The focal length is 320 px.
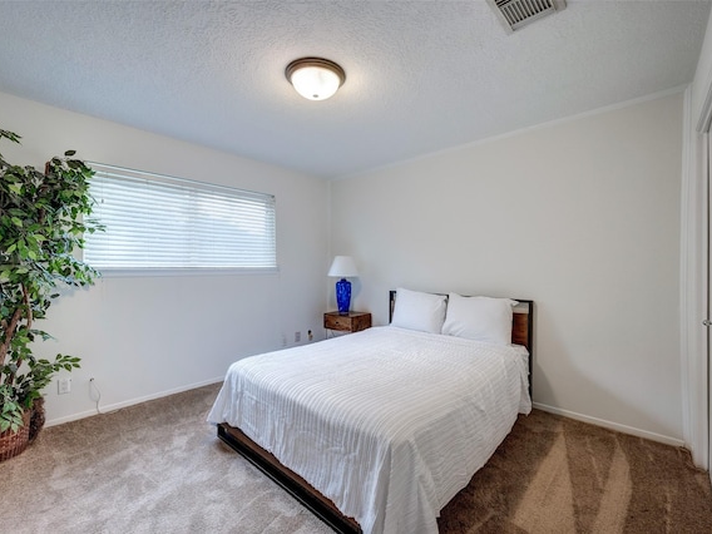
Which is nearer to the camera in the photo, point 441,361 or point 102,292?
point 441,361

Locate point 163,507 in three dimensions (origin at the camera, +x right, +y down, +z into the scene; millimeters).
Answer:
(-1008, 1255, 1676)

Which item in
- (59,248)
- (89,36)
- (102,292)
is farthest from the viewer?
(102,292)

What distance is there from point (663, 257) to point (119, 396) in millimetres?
4451

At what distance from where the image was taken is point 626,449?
2.18 m

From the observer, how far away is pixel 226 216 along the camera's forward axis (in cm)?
360

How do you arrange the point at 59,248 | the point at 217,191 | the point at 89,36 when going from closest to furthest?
the point at 89,36 < the point at 59,248 < the point at 217,191

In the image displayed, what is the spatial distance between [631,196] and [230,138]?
135 inches

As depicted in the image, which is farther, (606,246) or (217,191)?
(217,191)

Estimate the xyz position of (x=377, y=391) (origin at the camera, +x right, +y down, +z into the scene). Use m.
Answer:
(0.12, 0.68, 1.75)

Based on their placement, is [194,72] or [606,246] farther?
[606,246]

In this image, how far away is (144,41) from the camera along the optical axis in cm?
176

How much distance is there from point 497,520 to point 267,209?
140 inches

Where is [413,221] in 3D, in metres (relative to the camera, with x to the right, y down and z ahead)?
(0.65, -0.53, 3.69)

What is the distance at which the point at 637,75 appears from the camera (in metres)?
2.08

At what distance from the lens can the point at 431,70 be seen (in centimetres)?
203

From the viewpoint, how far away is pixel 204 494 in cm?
177

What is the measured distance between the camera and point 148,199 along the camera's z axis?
3.03 metres

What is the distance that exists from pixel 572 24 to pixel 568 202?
1.41 meters

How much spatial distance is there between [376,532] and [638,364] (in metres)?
2.28

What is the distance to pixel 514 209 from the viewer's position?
9.70 feet

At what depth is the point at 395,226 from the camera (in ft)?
12.7

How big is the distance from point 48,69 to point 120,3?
975 millimetres
